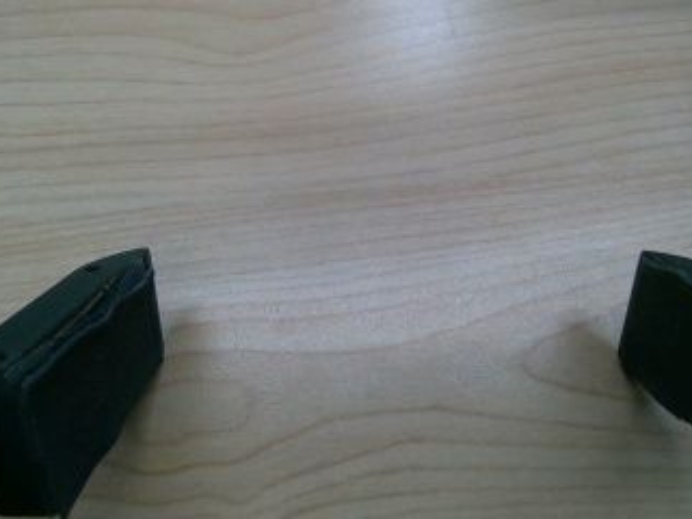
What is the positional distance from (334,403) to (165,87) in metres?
0.099

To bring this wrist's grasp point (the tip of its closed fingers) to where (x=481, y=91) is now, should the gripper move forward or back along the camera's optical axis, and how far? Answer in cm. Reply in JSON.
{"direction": "forward", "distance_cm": 2.0}

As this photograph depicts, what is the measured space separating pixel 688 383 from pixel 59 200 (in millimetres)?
137

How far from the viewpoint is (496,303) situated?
10.6 cm

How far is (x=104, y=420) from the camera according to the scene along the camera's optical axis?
70 millimetres

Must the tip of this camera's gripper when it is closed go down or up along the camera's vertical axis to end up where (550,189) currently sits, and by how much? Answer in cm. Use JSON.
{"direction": "up", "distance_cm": 2.0}

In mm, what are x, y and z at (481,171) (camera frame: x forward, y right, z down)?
(120, 35, -22)

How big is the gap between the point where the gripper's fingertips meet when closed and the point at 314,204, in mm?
23

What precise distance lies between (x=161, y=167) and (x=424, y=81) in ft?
0.249

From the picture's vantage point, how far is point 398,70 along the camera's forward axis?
13.5 centimetres

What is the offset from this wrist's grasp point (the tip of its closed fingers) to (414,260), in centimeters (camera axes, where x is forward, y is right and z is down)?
(-0.2, 0.7, -0.2)

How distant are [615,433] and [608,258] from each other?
0.039 meters

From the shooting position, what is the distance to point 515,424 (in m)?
0.095

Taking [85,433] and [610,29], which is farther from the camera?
[610,29]

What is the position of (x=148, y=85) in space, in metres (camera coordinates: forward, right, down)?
(0.132, -0.056, -0.049)

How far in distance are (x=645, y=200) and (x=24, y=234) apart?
15.3 centimetres

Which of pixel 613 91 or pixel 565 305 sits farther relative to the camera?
pixel 613 91

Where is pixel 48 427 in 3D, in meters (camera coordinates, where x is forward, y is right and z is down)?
(0.059, -0.038, 0.021)

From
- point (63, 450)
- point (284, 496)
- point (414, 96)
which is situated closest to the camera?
point (63, 450)

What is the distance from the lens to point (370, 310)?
4.13 inches

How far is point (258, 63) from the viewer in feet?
0.445

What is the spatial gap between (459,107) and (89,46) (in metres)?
0.110

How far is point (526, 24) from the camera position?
0.468ft

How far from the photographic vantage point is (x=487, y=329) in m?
0.103

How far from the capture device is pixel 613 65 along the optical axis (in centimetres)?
13.6

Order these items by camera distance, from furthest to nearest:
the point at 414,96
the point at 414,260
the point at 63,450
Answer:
1. the point at 414,96
2. the point at 414,260
3. the point at 63,450

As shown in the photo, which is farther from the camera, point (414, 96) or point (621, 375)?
point (414, 96)
